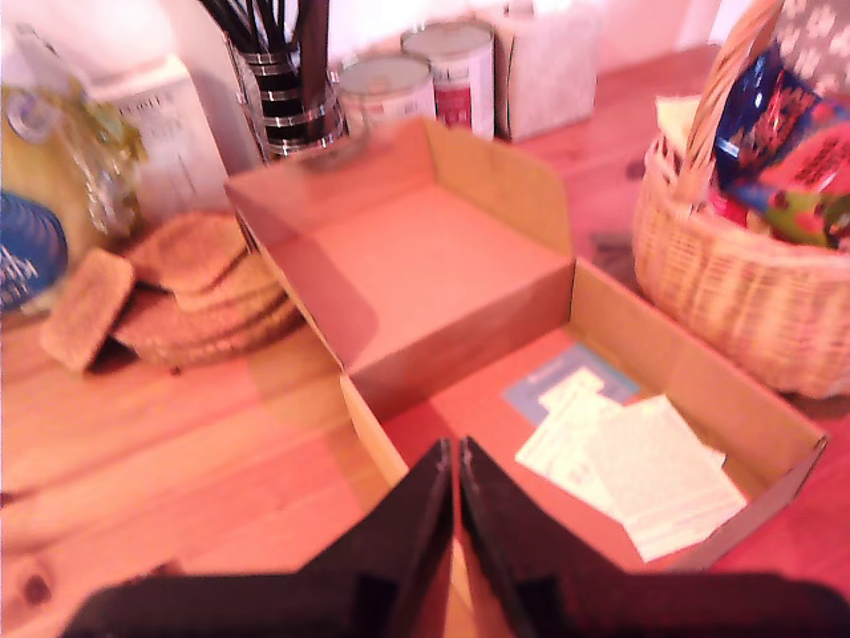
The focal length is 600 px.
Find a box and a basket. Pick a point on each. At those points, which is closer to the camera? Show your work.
Box: pixel (420, 249), depth ≈ 48.6 cm
Basket: pixel (765, 299), depth ≈ 35.7 cm
Depths: 35.7 < 48.6
Answer: basket
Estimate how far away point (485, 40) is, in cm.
63.3
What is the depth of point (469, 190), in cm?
52.8
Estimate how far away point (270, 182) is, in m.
0.515
